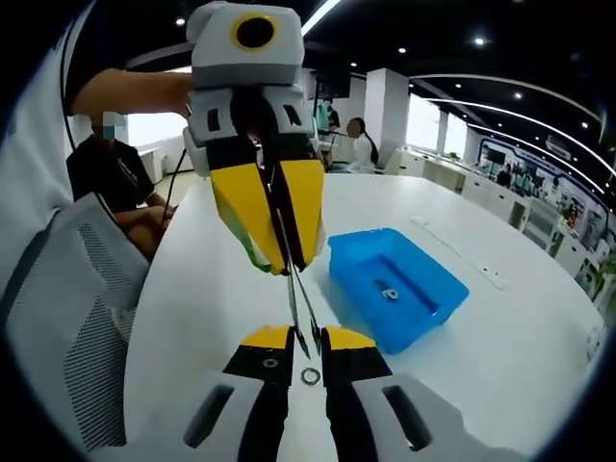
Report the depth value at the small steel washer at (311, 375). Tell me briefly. 0.155 meters from the camera.
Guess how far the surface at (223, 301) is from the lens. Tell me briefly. It's roughly 0.224 meters from the lens.
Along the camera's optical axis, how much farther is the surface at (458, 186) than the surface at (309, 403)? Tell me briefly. 2.600 meters, approximately.
